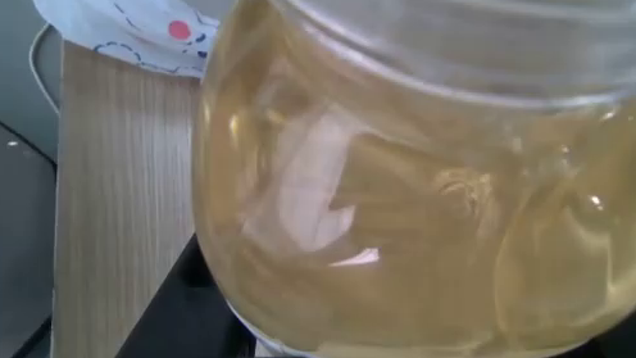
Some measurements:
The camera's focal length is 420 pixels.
So how far away from us is point (49, 42) in this picture (inches)? A rough figure will do. Number only. -> 38
Please tell me the depth of point (121, 42) as seen from the camera. Use inches. A rough figure will do. Number only. -> 12
depth of point (64, 286)
Use inches. A rough figure will do. Number only. -> 10
